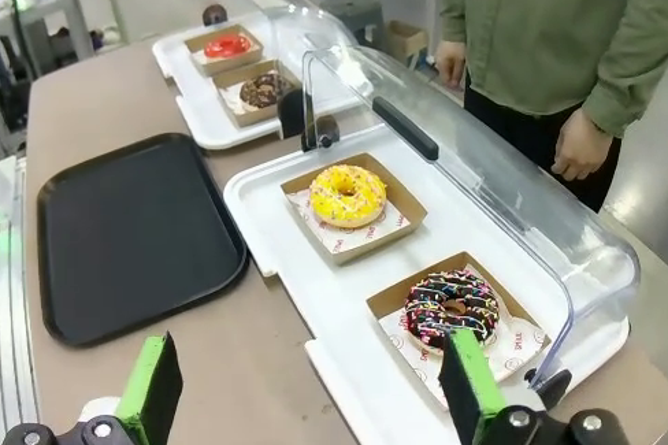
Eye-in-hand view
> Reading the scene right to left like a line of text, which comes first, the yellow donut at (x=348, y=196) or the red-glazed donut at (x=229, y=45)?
the yellow donut
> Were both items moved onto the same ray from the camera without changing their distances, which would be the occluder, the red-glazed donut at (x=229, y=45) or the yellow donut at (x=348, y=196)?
the yellow donut
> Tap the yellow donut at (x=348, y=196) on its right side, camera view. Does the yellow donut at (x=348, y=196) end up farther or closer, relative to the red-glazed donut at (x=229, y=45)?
closer
